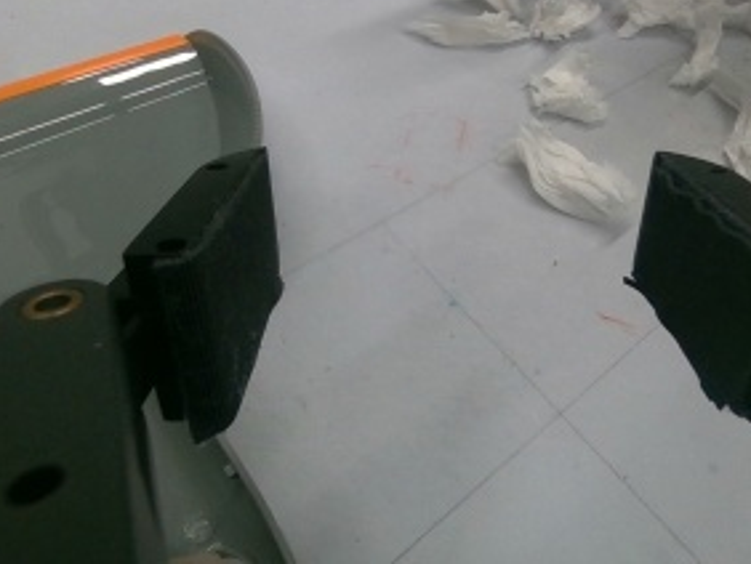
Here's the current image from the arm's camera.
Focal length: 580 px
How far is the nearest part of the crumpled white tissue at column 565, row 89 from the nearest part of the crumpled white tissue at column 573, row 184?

roughly 2.6 centimetres

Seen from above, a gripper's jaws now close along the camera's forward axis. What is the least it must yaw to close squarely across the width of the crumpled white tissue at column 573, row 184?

roughly 36 degrees

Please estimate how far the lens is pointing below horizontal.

roughly 57 degrees

